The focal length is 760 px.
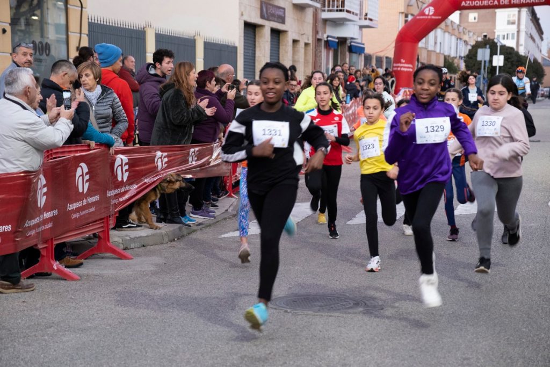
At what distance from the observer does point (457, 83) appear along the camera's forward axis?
7800 cm

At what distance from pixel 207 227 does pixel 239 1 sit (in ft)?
67.5

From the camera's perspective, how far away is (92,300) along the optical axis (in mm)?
6086

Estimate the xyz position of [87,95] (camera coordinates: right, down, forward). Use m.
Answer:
(-2.15, -1.01, 8.69)

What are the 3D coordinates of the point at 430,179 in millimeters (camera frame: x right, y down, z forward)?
(1209, -33, 5906)

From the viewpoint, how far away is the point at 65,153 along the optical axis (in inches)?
292

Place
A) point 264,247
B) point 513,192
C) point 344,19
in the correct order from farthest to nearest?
point 344,19, point 513,192, point 264,247

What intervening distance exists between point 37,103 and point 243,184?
81.4 inches

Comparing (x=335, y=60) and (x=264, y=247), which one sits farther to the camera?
(x=335, y=60)

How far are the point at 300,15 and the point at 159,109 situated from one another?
28.8 meters

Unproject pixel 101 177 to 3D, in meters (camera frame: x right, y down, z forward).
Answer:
(-1.80, -0.06, 7.91)

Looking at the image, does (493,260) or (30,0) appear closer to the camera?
(493,260)

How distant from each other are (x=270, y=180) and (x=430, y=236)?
137cm

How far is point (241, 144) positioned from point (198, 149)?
499cm

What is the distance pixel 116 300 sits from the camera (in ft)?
20.0

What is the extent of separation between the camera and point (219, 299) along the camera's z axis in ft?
20.2

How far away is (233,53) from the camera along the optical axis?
2908cm

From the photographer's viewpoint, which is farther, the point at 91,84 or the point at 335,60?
the point at 335,60

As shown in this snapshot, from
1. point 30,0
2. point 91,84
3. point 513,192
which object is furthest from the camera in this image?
point 30,0

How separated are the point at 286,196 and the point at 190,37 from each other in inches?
789

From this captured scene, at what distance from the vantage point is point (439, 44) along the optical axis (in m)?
77.4

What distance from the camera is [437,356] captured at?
469 centimetres

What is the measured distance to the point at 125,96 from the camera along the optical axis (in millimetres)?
9977
